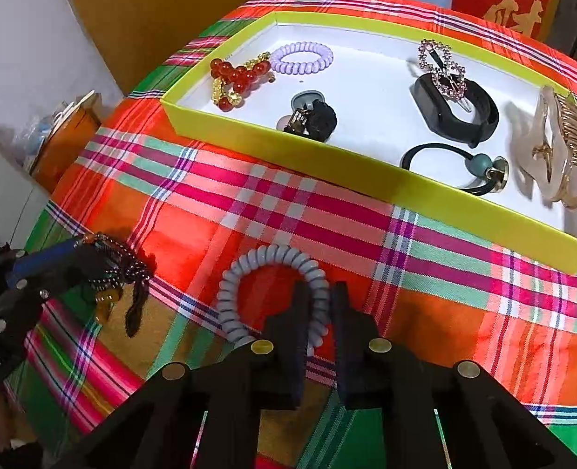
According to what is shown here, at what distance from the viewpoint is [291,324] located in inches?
3.60

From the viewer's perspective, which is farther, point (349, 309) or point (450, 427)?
point (349, 309)

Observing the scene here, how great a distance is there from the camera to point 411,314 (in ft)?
0.38

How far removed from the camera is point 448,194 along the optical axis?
0.356ft

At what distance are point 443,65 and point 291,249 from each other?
0.530ft

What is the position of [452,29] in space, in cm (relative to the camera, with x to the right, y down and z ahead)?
(17.6, -22.7, 21.8)

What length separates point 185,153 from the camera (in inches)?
7.10

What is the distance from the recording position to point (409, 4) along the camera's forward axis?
249 mm

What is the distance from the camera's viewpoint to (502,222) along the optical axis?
0.10m

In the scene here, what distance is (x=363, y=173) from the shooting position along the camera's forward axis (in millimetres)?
127

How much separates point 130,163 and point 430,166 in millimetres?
204

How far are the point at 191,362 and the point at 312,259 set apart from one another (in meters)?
0.08

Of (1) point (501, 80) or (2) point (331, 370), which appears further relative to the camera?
(1) point (501, 80)

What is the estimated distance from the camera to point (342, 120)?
0.17 metres

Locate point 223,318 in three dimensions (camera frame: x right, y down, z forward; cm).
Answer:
(-3.0, 3.9, 12.6)

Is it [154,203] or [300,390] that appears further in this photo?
[154,203]

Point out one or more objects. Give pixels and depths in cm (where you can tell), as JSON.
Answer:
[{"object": "purple spiral tie", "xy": [302, 57]}, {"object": "pale blue spiral hair tie", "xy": [250, 266]}, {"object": "yellow tray", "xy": [365, 181], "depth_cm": 13.2}, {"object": "plaid cloth", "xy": [505, 325], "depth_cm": 10.2}, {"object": "black band", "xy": [450, 120]}]

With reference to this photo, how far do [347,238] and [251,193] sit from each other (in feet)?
0.19
